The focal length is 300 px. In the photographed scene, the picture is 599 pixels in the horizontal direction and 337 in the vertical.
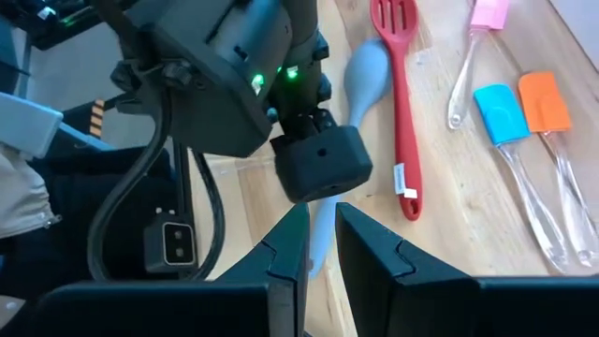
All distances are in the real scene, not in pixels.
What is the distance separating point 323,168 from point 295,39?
8.7 cm

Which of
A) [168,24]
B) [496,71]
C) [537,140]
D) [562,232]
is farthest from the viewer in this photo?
[496,71]

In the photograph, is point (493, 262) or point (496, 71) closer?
point (493, 262)

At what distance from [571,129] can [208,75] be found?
12.46 inches

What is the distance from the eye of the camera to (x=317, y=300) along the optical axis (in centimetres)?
28.9

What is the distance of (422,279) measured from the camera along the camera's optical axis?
0.06 meters

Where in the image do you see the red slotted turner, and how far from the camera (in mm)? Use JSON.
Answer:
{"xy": [398, 111], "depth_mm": 306}

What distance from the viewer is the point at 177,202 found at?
0.36m

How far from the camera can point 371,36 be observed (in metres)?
0.36

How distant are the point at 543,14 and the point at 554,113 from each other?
113 mm

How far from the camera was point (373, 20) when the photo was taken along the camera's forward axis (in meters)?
0.33

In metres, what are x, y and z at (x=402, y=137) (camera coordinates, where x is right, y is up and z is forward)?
(0.101, 0.028, 0.296)

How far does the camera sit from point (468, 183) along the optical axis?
0.28 metres

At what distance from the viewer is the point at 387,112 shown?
1.066ft

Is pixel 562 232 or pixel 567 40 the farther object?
pixel 567 40

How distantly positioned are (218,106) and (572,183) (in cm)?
29.8

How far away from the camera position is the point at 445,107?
12.16 inches

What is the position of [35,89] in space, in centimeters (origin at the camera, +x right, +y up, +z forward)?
(-172.0, 50.0, 197.2)
